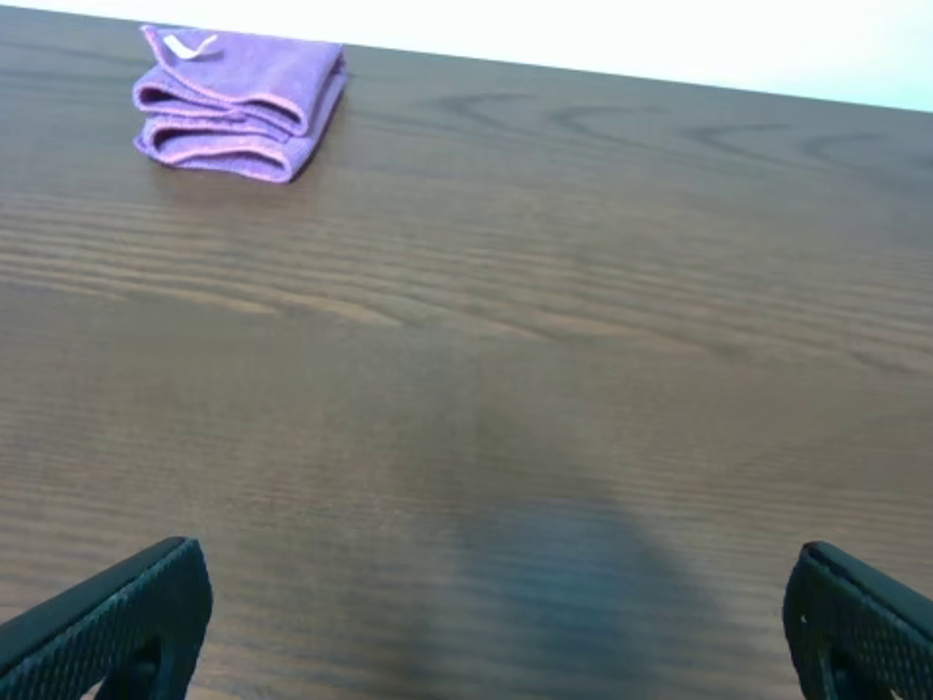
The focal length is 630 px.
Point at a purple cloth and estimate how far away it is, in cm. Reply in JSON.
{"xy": [240, 104], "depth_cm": 37.8}
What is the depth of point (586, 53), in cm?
57.4
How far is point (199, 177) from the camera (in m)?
0.392
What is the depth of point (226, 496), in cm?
24.4
